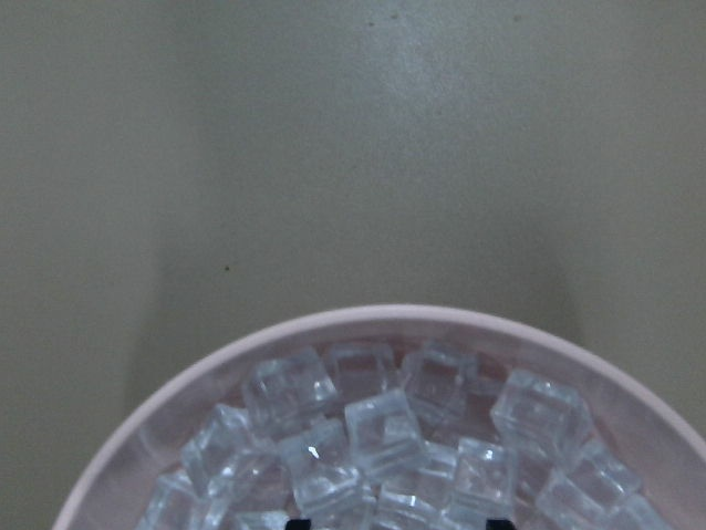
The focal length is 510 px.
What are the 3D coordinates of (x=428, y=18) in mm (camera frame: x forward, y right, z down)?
(236, 35, -114)

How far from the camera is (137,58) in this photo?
24.3cm

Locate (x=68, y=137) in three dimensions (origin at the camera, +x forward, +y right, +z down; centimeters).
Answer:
(24.3, -13.5, -6.1)

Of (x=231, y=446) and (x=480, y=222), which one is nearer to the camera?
(x=231, y=446)

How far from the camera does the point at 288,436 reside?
17.3 centimetres

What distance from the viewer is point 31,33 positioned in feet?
0.809

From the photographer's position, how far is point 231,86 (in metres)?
0.240

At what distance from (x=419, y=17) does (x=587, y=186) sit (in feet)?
0.356

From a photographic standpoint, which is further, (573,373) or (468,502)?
(468,502)

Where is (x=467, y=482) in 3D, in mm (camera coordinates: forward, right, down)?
(176, 39, 75)

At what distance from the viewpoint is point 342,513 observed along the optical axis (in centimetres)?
17.7

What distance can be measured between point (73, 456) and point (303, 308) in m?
0.127

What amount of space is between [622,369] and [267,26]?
8.83 inches

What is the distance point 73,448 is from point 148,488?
9.3 cm

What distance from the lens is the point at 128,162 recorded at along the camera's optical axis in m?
0.241

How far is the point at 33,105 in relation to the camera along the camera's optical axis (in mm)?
245

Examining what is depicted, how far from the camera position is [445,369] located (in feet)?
0.559

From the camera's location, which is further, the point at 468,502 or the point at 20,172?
the point at 20,172

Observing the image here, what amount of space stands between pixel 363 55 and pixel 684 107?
146 mm

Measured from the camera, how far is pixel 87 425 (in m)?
0.236

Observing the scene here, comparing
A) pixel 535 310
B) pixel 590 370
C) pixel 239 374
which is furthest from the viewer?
pixel 535 310

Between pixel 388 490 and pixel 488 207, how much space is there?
126 mm

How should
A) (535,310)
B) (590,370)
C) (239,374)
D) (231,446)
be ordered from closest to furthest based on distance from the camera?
(590,370), (239,374), (231,446), (535,310)
